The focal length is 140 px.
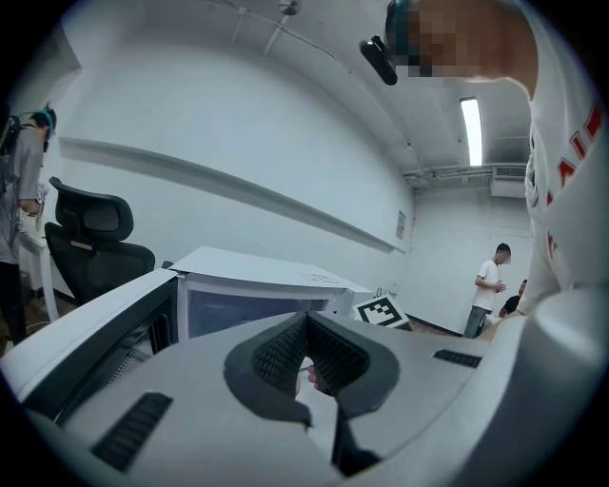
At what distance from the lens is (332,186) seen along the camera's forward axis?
5.131 ft

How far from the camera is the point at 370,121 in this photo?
1.673 meters

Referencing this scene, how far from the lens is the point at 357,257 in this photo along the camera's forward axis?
7.097ft

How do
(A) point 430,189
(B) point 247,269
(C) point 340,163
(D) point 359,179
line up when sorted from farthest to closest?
1. (A) point 430,189
2. (D) point 359,179
3. (C) point 340,163
4. (B) point 247,269

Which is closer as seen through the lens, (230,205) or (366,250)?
(230,205)

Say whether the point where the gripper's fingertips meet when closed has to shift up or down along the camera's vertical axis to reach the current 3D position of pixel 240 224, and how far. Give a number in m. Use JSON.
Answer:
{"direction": "up", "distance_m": 0.208}

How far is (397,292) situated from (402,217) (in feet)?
5.935

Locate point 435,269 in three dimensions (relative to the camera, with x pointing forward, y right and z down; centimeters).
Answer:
(244.9, 282.7, 60.3)

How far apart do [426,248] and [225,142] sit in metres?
3.936

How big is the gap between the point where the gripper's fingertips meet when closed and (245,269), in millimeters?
214

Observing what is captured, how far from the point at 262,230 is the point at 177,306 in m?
1.226

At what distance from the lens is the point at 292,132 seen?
1235mm

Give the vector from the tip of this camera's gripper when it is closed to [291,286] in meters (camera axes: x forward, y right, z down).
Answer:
(0.149, -0.032, 0.030)

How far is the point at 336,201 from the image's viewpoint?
1.614 m

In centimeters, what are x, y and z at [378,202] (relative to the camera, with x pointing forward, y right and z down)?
(208.7, 116.4, -63.2)

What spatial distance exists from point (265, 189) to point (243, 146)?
42.6 centimetres

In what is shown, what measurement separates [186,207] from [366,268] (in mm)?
2572

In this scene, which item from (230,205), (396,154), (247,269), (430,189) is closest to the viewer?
(247,269)

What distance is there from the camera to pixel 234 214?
1.199 meters

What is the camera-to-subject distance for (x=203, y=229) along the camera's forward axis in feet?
3.494

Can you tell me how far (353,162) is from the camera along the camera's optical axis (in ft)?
5.627

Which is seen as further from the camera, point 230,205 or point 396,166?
point 396,166

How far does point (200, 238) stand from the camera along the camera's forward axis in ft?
3.474

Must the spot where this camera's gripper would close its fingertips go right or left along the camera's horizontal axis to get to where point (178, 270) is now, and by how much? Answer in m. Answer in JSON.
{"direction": "left", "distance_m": 0.189}

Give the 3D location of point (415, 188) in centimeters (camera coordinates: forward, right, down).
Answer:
(284.7, 266.8, -128.5)

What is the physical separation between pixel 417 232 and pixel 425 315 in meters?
1.902
